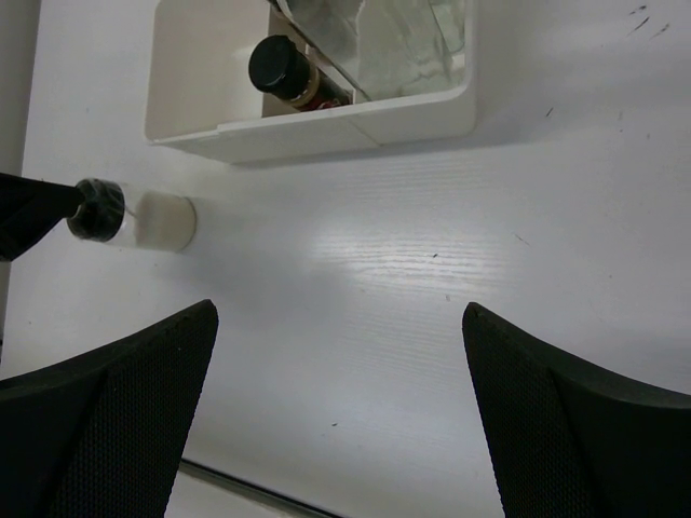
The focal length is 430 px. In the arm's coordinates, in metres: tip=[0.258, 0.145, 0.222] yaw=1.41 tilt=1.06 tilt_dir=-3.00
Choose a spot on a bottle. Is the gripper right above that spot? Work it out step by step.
Bottle: pixel (282, 72)
Spot straight below the gripper: (475, 308)
Offset right in the picture ≈ -0.099 m
Offset up in the picture ≈ 0.161 m
Picture right, in the arm's axes = (cos(yaw), sin(yaw)) = (cos(1.41), sin(1.41)) = (0.160, 0.987)
Picture up, in the arm's axes = (-sin(yaw), cos(yaw)) = (-0.987, 0.160)
Move = offset right × picture right + offset up × picture up = -0.099 × (0.160, 0.987) + 0.161 × (-0.987, 0.160) = (-0.175, -0.072) m
Target = tip + move = (0.258, 0.145) + (-0.175, -0.072) = (0.083, 0.073) m
Length of the move = √((-0.175)² + (-0.072)²) = 0.189 m
Lined up (within 0.02 m)? 0.189 ≥ 0.02, so no
